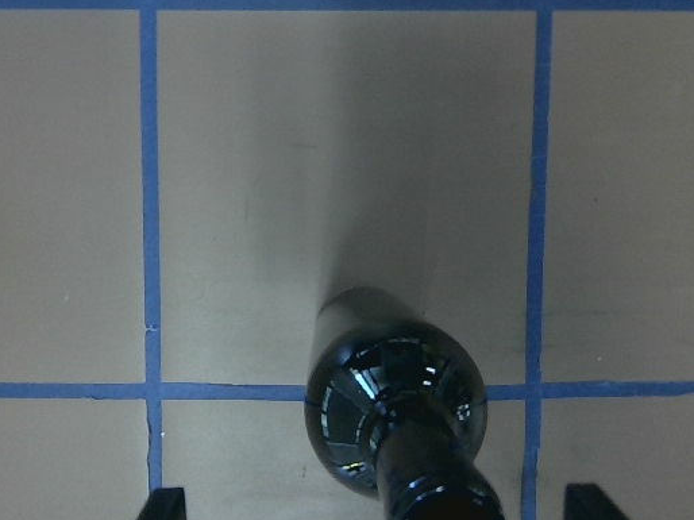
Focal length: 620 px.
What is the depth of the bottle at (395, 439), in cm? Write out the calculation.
Physical span ≈ 6.6 cm
Edge pixels: (317, 452), (485, 426)
Span in pixels = √((485 - 317)² + (452 - 426)²) = 170 px
Distance = focal length × physical span / span in pixels = 620 × 6.6 / 170 = 24.1 cm
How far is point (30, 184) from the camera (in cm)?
38.5
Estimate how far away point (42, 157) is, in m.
0.384
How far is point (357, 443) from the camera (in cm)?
22.6
